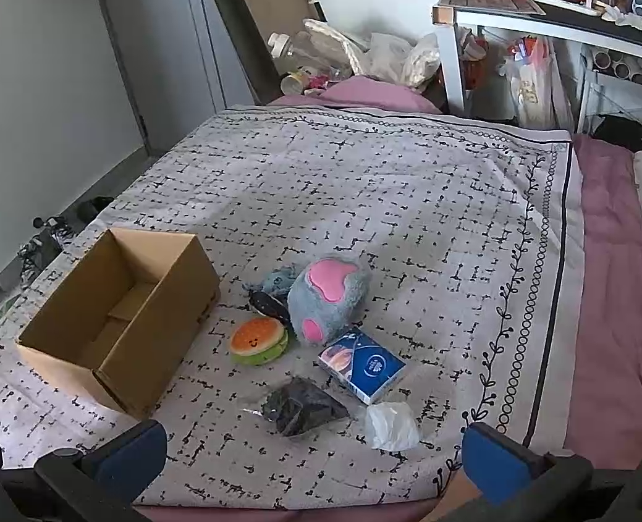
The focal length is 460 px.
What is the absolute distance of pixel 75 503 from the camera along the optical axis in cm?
6.1

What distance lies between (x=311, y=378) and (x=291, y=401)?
61mm

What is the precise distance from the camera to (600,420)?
352 millimetres

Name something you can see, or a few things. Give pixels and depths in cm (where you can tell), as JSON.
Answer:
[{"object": "orange-and-green burger plush", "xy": [259, 341], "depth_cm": 45.4}, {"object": "patterned bedspread", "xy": [392, 202], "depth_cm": 65.0}, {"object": "clear bag", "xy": [299, 406]}, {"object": "white wad", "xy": [392, 425], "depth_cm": 36.8}, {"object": "blue tissue pack", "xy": [361, 366], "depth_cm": 42.5}, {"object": "small blue plush", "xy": [278, 280]}]

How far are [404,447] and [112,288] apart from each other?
425 millimetres

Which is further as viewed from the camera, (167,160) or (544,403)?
(167,160)

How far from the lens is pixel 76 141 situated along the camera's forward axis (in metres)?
1.632

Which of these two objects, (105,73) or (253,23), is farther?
(105,73)

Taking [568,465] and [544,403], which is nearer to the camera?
[568,465]

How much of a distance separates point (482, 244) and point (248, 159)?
459 millimetres

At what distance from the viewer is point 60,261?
2.219 feet

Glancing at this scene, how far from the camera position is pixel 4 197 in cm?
137.3

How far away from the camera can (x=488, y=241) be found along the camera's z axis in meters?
0.570

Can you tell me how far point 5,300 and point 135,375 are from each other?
1.338 m

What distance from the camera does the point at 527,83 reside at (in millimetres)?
1024

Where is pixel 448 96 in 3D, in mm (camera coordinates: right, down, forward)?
(302, -396, 1023)

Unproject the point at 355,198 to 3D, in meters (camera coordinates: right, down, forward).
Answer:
(0.050, -0.092, 0.670)

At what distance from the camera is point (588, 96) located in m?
1.099
